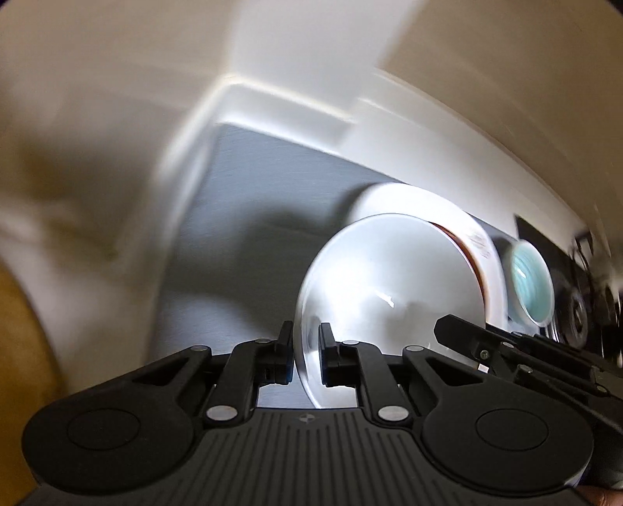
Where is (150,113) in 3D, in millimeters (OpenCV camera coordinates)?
(-149, -139, 220)

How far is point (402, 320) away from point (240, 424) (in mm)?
150

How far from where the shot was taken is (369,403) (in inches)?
2.55

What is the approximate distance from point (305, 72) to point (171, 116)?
0.440 feet

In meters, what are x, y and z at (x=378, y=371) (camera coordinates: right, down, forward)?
(0.021, 0.033, 0.083)

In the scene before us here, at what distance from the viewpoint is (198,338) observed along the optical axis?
205 millimetres

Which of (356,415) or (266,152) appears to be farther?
(266,152)

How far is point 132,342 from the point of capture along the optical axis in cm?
18.7

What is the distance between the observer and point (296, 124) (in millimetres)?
293

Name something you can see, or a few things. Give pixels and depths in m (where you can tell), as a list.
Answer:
- white bowl (389, 288): 0.181 m
- grey mat (264, 194): 0.263 m
- wooden board (20, 350)

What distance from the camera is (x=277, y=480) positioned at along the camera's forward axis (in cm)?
3.9

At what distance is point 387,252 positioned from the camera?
164 mm

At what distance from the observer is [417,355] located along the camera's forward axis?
9.1 cm

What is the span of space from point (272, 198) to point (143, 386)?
0.725 ft

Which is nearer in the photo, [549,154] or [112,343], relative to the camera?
[112,343]

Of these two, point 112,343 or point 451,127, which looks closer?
point 112,343

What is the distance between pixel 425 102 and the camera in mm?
370

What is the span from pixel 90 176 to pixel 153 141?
7.3 cm
